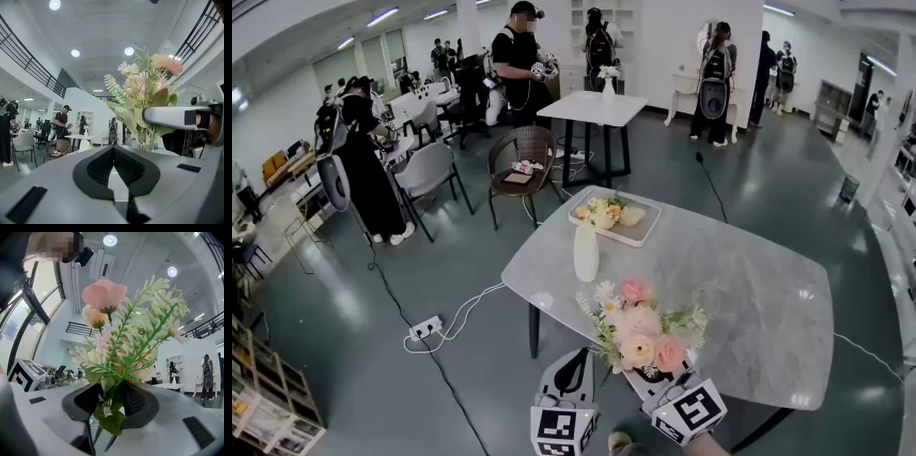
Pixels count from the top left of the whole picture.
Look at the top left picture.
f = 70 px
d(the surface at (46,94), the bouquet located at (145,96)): 401.9 cm.
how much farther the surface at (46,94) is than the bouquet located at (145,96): 245.5 cm.
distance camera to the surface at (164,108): 9.6 cm.
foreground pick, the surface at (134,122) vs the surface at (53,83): The surface at (134,122).
